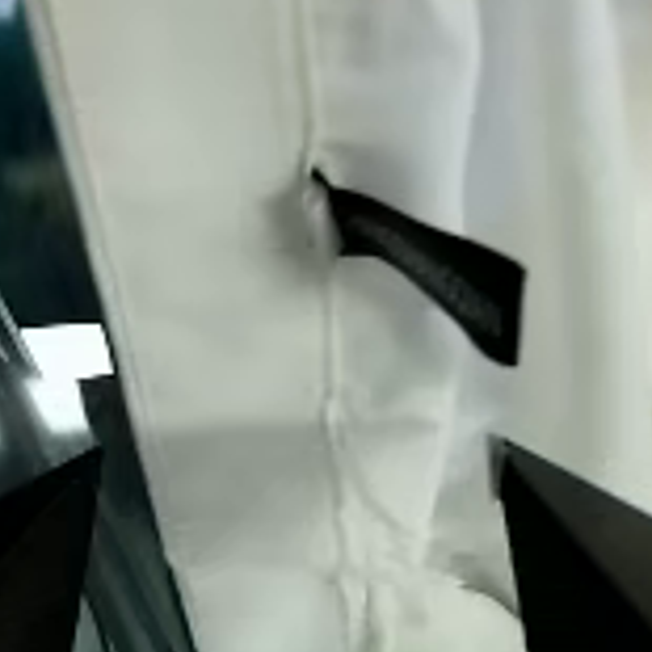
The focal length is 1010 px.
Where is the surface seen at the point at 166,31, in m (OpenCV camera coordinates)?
(-0.026, -0.048, 0.163)

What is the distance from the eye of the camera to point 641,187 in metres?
0.237

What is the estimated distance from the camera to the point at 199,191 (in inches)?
7.11

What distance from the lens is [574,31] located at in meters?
0.204

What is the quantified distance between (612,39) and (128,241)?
10.8 cm

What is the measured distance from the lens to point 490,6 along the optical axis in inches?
7.48

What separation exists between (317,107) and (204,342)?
50 mm

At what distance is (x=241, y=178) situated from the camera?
183 mm

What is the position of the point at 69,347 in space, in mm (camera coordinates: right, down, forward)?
(-47, 4, 181)

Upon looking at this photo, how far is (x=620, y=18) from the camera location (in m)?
0.212

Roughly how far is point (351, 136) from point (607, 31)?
0.061 meters

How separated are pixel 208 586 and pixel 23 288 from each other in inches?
3.45

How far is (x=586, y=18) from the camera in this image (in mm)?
204

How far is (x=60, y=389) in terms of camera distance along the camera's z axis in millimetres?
184

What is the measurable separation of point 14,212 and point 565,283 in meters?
0.130

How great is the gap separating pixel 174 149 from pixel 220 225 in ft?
0.059

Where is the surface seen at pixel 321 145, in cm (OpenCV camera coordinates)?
(-0.1, -3.3, 18.6)

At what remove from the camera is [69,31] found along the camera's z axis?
0.507 ft
